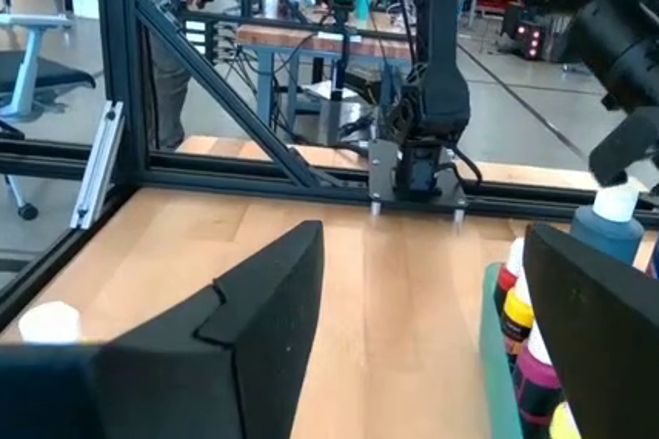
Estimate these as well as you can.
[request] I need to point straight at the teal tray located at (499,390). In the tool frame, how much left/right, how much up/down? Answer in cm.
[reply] It's 6.9cm right and 21.1cm down.
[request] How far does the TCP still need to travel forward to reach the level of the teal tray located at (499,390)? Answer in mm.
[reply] 166mm more.
